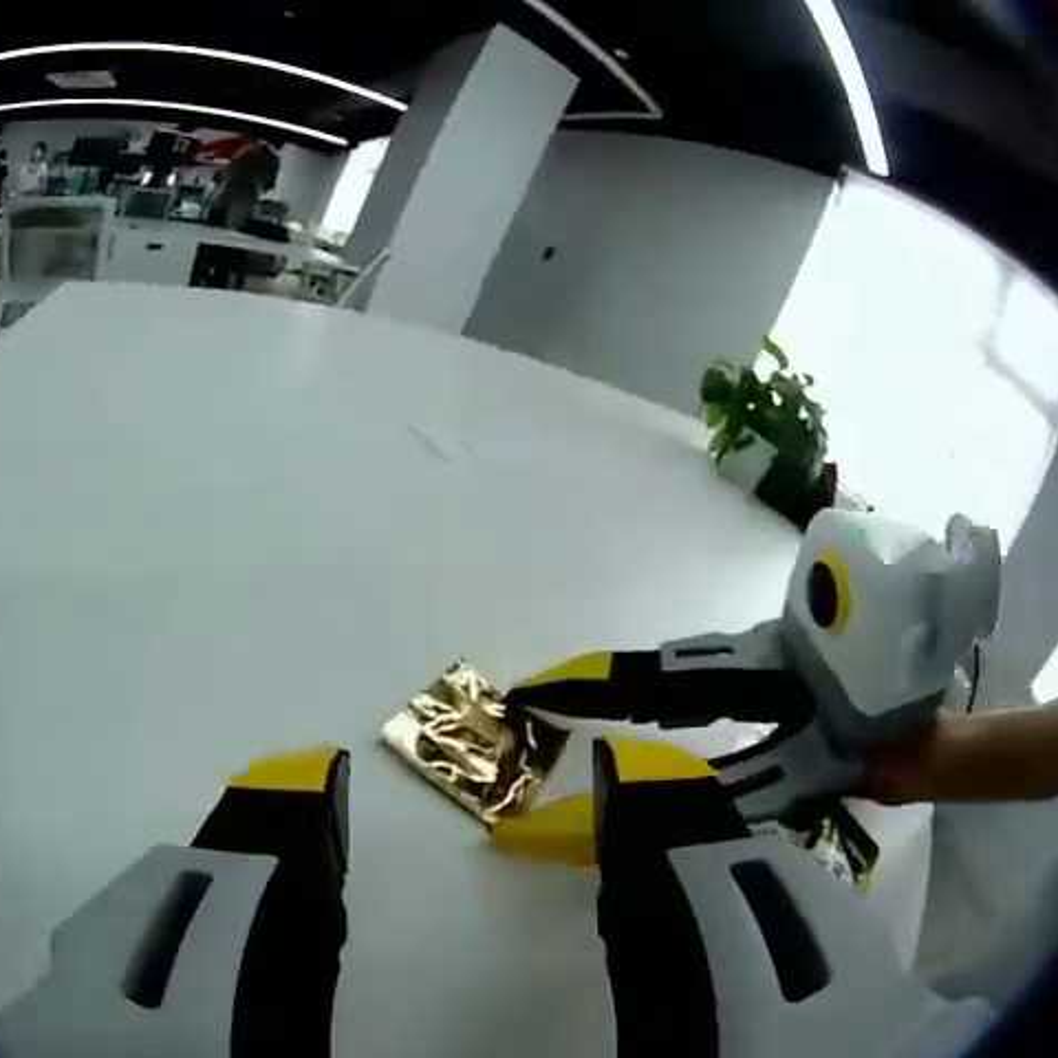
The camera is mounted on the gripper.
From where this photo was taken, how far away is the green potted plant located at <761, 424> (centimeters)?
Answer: 87.1 cm.
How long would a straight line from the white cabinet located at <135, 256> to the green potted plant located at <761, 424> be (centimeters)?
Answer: 225.1 cm.
